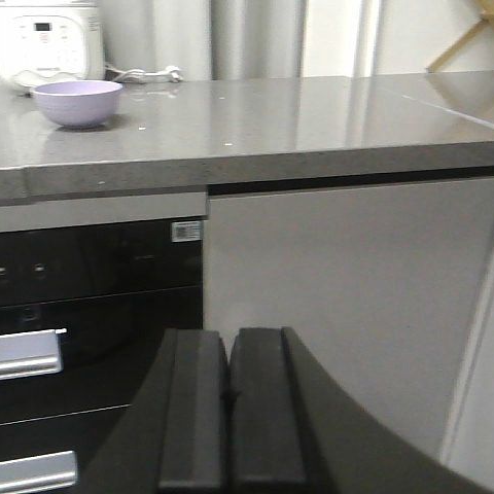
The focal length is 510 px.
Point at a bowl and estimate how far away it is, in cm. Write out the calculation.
Location: (74, 103)
Edge pixels: (36, 104), (117, 104)
Apparent size = 117 - 36 = 81 px
Physical size ≈ 11.7 cm
Distance = focal length * physical size / apparent size = 510 * 11.7 / 81 = 73.7 cm
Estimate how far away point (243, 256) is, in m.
0.735
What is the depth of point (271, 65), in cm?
129.0
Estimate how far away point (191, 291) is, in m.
0.747
